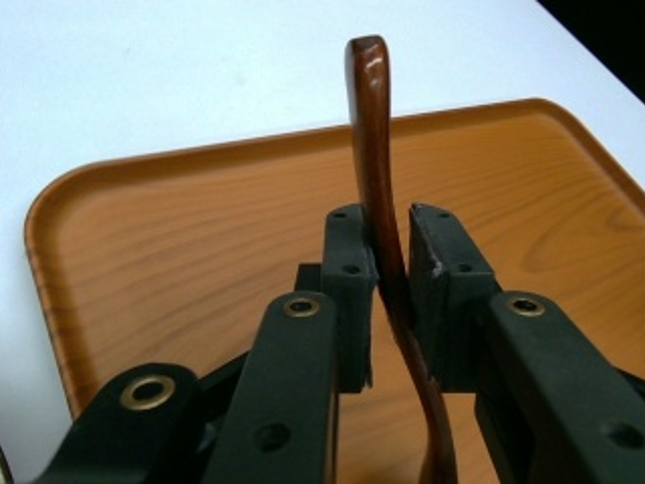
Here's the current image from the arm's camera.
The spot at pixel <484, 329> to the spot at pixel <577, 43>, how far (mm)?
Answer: Roughly 531 millimetres in a straight line.
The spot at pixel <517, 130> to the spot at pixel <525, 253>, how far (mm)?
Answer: Roughly 120 millimetres in a straight line.
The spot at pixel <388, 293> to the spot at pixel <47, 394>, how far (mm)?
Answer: Roughly 125 millimetres in a straight line.
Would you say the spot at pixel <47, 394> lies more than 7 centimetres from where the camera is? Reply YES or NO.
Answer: YES
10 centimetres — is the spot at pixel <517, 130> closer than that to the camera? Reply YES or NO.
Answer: NO
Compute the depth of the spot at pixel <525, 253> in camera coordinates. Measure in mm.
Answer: Estimated at 256 millimetres.
